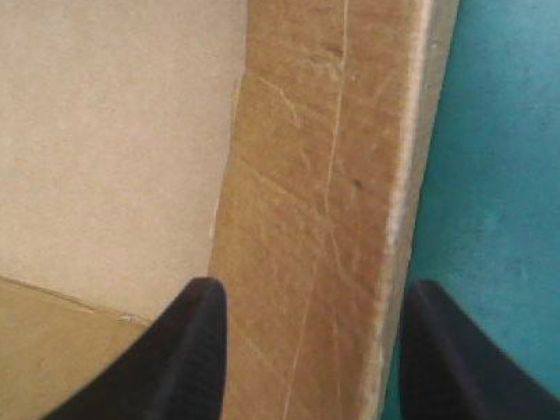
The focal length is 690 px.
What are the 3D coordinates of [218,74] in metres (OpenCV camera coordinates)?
(-0.024, -0.053, 0.264)

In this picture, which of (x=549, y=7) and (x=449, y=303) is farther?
(x=549, y=7)

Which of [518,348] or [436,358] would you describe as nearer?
[436,358]

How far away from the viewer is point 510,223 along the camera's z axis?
24.3cm

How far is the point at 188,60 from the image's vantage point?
0.877 ft

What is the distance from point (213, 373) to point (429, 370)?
34 millimetres

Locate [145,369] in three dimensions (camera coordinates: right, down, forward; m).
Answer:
(-0.017, 0.020, 0.090)

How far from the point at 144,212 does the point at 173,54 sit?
0.066 metres

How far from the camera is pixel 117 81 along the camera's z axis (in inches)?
11.02

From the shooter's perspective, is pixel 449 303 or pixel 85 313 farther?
pixel 85 313

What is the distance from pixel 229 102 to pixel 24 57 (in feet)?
0.312

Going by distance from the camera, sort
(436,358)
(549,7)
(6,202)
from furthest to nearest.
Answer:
1. (6,202)
2. (549,7)
3. (436,358)

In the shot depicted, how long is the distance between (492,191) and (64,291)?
0.186 metres

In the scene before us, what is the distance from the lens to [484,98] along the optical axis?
0.781ft

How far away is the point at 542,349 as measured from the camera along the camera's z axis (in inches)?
9.76

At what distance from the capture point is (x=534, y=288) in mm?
245

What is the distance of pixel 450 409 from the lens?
9.0 centimetres

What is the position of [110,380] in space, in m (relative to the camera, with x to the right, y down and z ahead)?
(-0.021, 0.021, 0.088)

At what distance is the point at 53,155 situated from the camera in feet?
0.976

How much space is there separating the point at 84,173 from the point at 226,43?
85 mm

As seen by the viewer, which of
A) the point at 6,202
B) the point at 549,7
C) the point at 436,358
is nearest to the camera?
the point at 436,358

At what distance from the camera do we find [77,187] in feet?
0.973

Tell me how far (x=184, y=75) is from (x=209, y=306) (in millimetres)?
177
